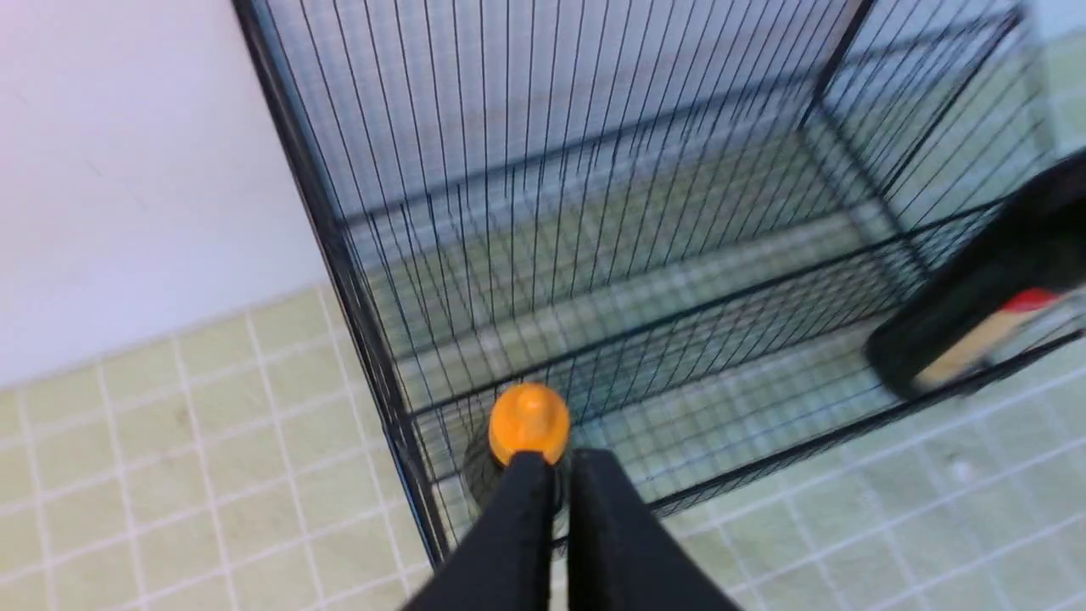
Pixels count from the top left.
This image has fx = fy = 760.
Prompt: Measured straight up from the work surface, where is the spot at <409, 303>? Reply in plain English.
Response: It's 0.0 cm up.

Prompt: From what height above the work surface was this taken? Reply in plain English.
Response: The camera is at 48.0 cm.

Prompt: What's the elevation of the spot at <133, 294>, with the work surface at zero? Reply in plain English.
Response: Its height is 5.8 cm.

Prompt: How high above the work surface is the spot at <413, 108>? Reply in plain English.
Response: It's 15.0 cm up.

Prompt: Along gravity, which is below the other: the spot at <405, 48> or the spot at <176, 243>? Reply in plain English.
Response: The spot at <176, 243> is lower.

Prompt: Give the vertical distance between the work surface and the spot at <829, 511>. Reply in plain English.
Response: It's 0.0 cm up.

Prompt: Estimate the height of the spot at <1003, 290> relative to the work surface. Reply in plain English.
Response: Its height is 17.4 cm.

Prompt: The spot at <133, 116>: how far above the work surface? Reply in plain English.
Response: It's 20.0 cm up.

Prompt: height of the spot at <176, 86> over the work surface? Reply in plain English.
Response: It's 21.0 cm up.

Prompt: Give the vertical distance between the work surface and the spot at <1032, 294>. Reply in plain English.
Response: Its height is 18.4 cm.

